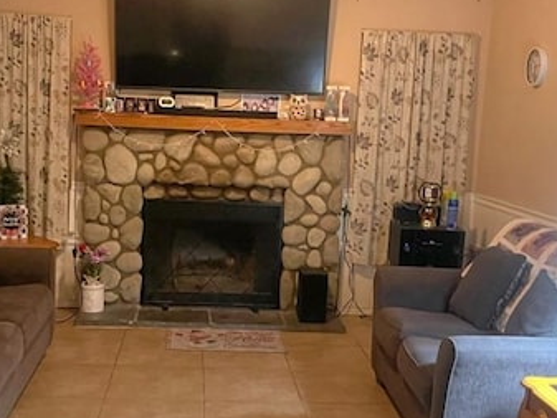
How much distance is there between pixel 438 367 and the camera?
3.13m

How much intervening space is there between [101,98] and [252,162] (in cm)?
118

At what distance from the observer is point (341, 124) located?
5.52 m

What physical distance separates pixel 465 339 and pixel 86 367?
2254 millimetres

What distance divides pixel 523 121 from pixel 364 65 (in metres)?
1.21

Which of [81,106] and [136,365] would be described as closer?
[136,365]

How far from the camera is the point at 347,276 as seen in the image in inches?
230

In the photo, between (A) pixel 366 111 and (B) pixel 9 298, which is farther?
(A) pixel 366 111

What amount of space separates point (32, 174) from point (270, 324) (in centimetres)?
203

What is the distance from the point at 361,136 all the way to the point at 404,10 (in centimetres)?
97

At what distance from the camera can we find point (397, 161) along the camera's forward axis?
577 centimetres

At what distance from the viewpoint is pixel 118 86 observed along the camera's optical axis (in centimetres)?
543

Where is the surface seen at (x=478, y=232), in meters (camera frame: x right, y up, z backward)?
(1.48, -0.17, -5.80)

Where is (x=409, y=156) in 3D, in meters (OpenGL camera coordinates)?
(0.97, 0.39, -5.79)

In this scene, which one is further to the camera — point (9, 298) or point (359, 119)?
point (359, 119)

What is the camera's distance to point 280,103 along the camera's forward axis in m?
5.55

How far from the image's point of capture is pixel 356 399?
4.06m

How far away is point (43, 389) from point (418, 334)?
1.96 metres

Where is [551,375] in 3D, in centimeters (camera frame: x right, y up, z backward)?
(105, -64, -300)

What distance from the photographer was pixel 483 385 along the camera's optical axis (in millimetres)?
3055

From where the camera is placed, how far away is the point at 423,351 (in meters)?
3.45
